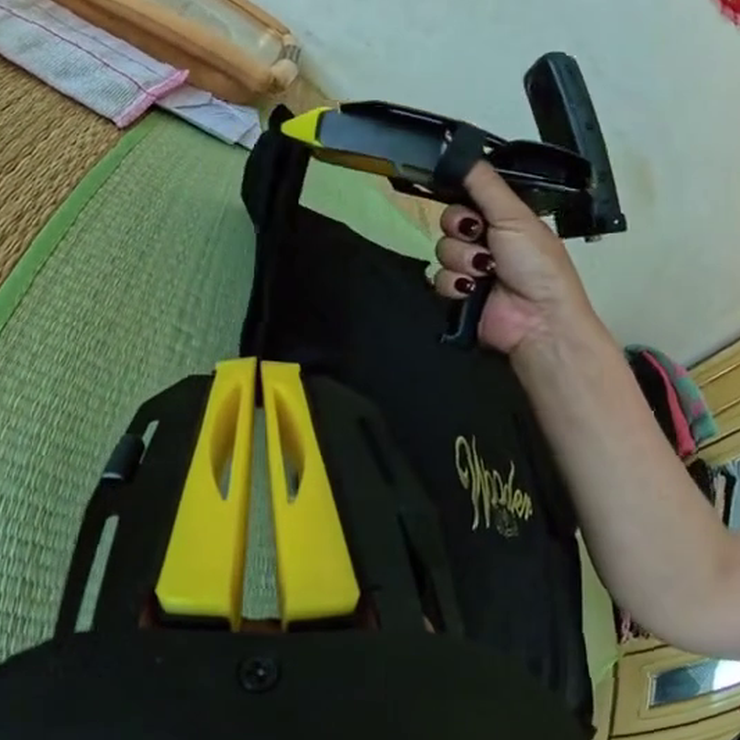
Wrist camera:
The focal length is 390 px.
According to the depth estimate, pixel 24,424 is 4.7 inches from the camera.
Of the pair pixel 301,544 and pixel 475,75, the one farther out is pixel 475,75.
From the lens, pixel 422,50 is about 24.9 inches away.
